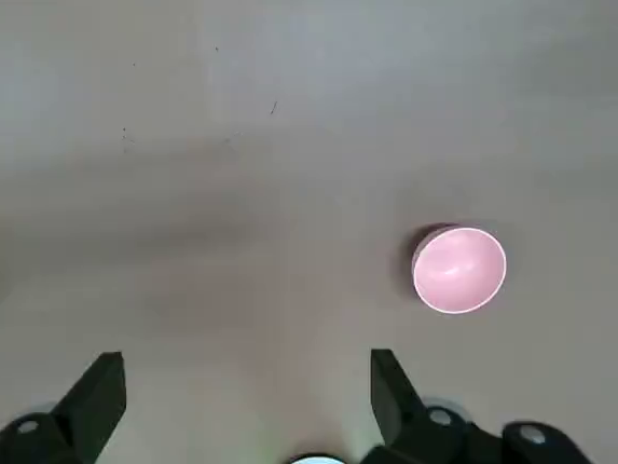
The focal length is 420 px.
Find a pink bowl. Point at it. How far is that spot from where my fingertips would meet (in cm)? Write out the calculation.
Where the fingertips would meet: pixel (251, 353), depth ≈ 15.6 cm
Pink bowl: pixel (458, 263), depth ≈ 54.5 cm
Forward = object depth - fingertip depth = 54.5 - 15.6 = 38.9 cm
Right of the fingertips ≈ 25.0 cm
Down from the fingertips ≈ 2.0 cm
Total distance = √(forward² + right² + down²) = √(38.9² + 25.0² + 2.0²) = 46.3 cm
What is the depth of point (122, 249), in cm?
56.8
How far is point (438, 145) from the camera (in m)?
0.530
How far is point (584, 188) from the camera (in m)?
0.543
